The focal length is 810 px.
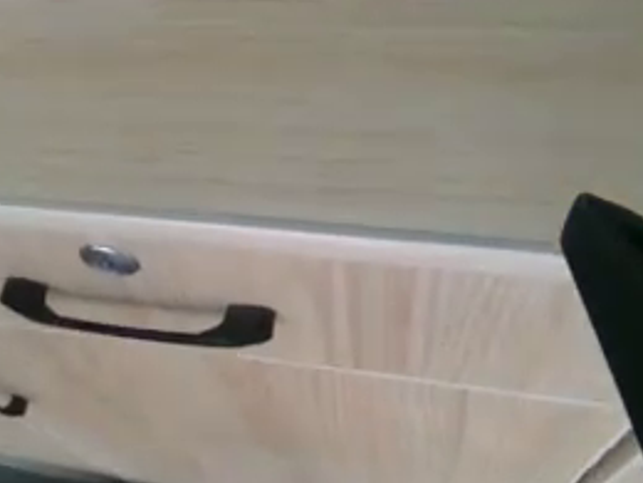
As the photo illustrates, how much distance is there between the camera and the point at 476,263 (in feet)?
0.908

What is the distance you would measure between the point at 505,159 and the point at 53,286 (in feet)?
0.638

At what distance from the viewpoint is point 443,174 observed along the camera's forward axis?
28.8 centimetres

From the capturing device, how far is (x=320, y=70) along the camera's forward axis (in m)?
0.309

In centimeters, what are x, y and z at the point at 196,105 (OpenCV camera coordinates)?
(-4.8, -5.1, 30.4)

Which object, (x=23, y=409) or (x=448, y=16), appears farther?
(x=23, y=409)

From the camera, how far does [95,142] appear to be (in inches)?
11.79

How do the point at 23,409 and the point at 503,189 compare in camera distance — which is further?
the point at 23,409

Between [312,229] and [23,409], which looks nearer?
[312,229]

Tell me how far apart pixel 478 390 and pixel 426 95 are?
15.2 cm

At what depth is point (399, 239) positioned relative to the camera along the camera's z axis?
0.918 ft

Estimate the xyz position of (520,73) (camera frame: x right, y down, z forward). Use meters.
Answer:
(0.069, -0.060, 0.304)

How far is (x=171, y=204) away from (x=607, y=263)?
194 mm

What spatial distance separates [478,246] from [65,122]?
16.0 cm

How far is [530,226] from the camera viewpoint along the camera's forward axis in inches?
10.99

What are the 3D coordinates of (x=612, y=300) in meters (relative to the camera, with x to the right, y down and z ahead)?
(0.038, 0.008, 0.116)

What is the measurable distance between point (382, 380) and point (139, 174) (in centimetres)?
16.7

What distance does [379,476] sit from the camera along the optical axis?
2.046ft

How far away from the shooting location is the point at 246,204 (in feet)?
0.940

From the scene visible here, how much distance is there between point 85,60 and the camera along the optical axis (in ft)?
1.038

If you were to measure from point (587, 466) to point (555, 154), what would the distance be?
0.265 m
